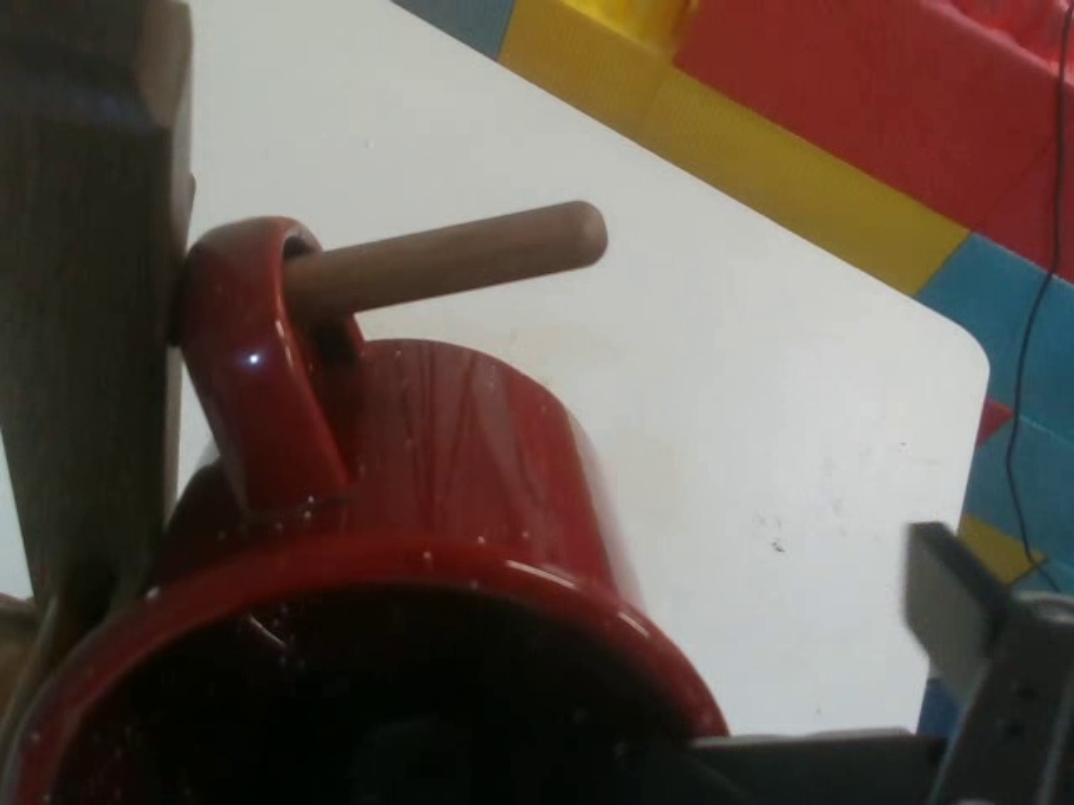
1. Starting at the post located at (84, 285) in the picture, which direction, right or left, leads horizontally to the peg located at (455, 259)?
Right.
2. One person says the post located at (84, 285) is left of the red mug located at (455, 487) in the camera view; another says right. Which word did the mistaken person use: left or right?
Right.
